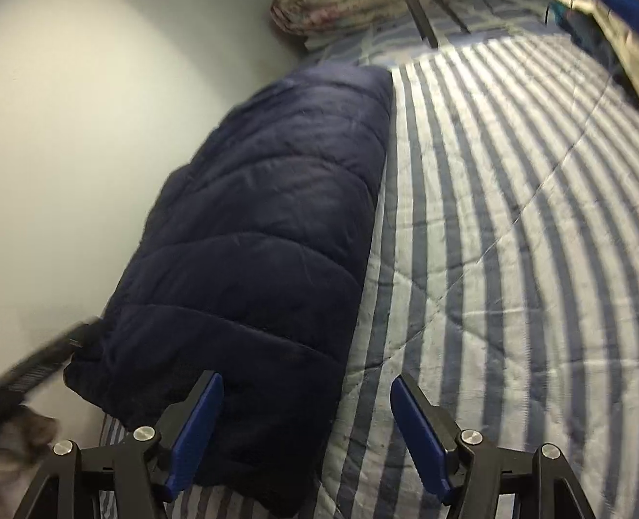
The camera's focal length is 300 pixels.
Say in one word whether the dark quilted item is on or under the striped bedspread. On
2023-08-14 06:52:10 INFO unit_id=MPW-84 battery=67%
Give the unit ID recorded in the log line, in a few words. MPW-84
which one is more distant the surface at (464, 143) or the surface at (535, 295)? The surface at (464, 143).
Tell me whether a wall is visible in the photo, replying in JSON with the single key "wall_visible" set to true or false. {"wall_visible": true}
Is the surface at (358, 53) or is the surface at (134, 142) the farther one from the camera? The surface at (358, 53).
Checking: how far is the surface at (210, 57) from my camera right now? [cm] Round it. 56 cm.
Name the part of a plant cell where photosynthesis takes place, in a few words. The chloroplast
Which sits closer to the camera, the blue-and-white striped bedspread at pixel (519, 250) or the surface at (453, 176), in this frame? The blue-and-white striped bedspread at pixel (519, 250).
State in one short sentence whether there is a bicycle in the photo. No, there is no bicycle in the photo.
